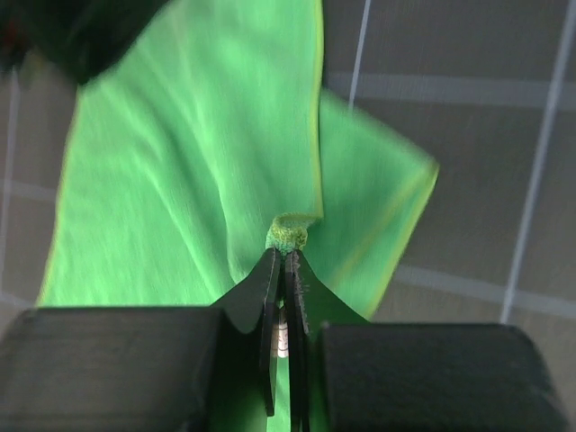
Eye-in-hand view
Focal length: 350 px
Under 10 centimetres from the camera, the spot at [390, 187]? Answer: no
Depth-wise, which is further back, the spot at [461, 90] or the spot at [191, 256]? Use a full sentence. Answer: Of the spot at [461, 90] and the spot at [191, 256], the more distant from the viewpoint is the spot at [191, 256].
I want to know how far the spot at [362, 88] is from the camera. Use a full sentence. Answer: The spot at [362, 88] sits 20.9 centimetres from the camera.
How far away does the spot at [448, 79] sit from the point where this was shot? Use a full sentence. Answer: The camera is separated from the spot at [448, 79] by 19.3 centimetres.
Depth of the spot at [400, 257] from the viewer? Use a full sentence. Answer: The camera's distance to the spot at [400, 257] comes out to 20.5 centimetres.
what depth is the spot at [329, 67] at
Use a full sentence. Answer: The distance from the camera to the spot at [329, 67] is 21.6 centimetres.
